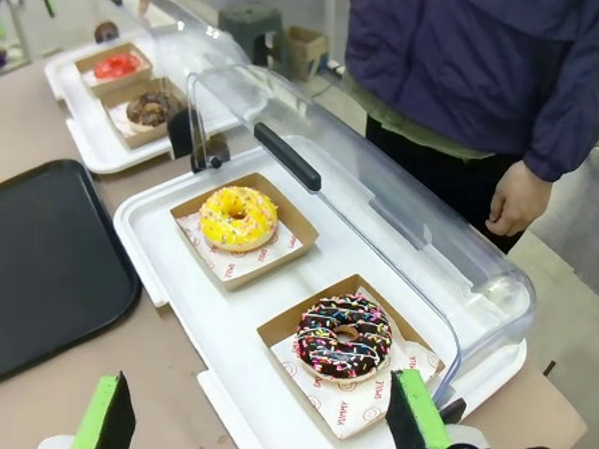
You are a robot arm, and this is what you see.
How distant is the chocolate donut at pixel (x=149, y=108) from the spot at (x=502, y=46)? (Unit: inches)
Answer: 21.7 inches
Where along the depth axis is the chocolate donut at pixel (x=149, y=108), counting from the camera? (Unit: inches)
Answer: 30.1 inches
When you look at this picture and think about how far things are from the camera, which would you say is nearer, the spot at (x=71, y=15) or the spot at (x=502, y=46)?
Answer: the spot at (x=502, y=46)
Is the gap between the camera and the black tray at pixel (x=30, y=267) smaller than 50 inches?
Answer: yes
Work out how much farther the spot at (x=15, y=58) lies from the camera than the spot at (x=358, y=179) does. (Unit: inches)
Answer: 86.1 inches
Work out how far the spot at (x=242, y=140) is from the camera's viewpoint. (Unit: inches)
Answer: 29.0 inches
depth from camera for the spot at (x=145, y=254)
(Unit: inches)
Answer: 21.7 inches
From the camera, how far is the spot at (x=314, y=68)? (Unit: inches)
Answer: 107.0 inches
